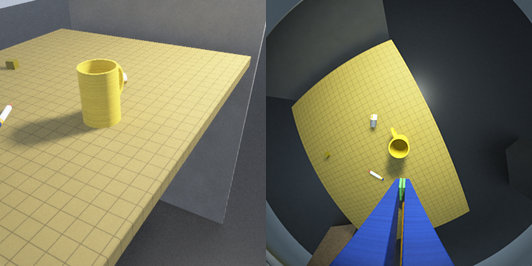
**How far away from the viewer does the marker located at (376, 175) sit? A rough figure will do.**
52 cm

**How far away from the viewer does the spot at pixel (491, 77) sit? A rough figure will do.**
114 cm

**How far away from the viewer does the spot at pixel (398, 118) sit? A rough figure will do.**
50 cm

